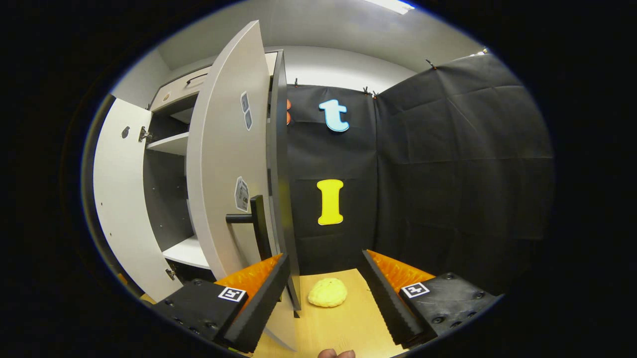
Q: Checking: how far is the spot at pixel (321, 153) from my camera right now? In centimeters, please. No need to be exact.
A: ~99 cm
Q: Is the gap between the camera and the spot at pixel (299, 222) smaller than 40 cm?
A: No
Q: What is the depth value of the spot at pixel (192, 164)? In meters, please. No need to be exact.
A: ~0.09 m
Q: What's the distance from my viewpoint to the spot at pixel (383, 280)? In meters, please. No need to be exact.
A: ~0.08 m
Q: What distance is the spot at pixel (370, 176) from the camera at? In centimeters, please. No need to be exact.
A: ~105 cm
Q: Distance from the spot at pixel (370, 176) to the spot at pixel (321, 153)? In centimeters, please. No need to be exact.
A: ~37 cm
